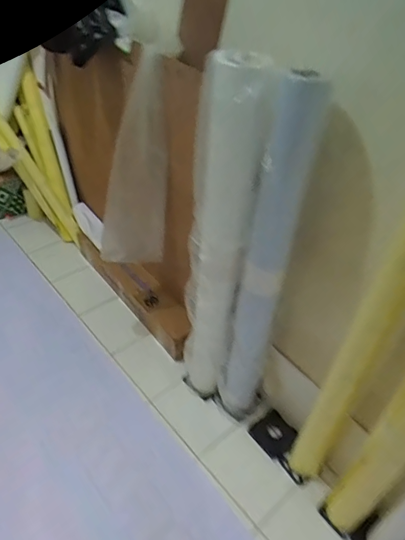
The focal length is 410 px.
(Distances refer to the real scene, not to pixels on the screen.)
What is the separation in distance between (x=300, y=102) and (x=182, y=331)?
1.08 meters

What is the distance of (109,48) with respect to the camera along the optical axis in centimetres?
140.9

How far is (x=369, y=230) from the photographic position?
1.33 meters

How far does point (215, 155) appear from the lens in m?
1.05

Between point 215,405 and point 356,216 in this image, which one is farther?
point 215,405

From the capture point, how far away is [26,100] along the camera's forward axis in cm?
216.3

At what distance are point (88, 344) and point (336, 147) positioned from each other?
1.39 m

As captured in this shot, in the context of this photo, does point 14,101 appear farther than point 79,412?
Yes

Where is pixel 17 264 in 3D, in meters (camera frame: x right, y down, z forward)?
(-1.077, -0.031, 2.359)

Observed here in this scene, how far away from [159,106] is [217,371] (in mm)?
964

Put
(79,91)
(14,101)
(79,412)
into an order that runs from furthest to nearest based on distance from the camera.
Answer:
(14,101) > (79,91) > (79,412)

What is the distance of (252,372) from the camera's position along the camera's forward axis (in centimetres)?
149.6

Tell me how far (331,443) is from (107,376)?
3.103ft

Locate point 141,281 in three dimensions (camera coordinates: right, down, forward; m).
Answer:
(-0.292, 0.055, 1.952)

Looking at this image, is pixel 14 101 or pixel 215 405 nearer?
pixel 215 405

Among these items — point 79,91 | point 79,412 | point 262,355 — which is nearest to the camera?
point 262,355

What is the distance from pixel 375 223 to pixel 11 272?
1950 mm

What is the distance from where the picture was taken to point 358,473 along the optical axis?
1354 millimetres

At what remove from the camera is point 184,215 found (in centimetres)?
156.0

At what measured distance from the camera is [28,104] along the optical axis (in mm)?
2173

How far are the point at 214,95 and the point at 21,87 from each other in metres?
1.60

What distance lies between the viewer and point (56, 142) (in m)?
2.26

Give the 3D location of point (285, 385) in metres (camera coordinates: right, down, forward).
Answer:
(0.305, 0.423, 1.486)
